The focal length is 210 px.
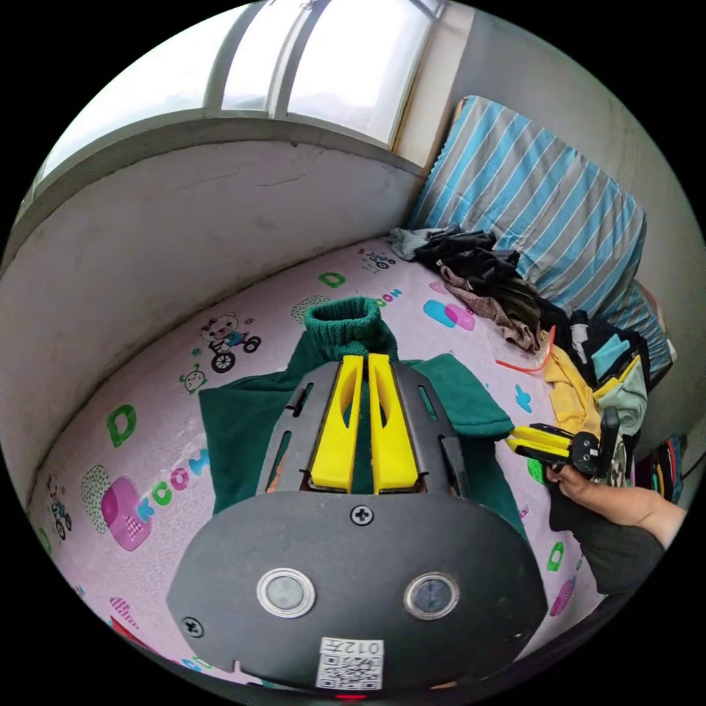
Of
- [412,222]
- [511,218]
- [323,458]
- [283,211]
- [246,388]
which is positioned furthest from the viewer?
[412,222]

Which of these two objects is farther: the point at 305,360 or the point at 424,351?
the point at 424,351

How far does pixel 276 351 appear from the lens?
44.4 centimetres

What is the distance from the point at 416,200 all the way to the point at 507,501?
1.513 m

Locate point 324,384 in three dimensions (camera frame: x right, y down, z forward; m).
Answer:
(-0.016, 0.012, 0.100)

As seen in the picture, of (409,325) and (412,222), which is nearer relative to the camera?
(409,325)

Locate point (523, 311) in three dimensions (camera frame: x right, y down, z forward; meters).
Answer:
(0.675, -0.198, 0.667)

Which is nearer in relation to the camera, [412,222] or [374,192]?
[374,192]

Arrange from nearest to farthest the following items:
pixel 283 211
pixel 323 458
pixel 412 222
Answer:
pixel 323 458
pixel 283 211
pixel 412 222

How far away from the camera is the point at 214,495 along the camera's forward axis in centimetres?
24.4

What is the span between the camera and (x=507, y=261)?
2.079ft

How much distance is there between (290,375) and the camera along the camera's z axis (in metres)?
0.374

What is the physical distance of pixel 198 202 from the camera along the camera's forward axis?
28.5cm

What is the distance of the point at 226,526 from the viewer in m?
0.040

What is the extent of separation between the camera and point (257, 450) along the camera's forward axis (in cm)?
29.2

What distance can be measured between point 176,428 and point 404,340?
560 millimetres

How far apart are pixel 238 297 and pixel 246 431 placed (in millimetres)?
408

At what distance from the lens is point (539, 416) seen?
1.589 ft

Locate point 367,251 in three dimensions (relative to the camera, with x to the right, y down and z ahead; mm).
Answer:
(48, -498, 872)

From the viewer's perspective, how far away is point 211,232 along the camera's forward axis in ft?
1.187

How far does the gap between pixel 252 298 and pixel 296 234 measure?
0.868 ft

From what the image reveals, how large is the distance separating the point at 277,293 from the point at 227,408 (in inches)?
15.14

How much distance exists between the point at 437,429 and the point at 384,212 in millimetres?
1140
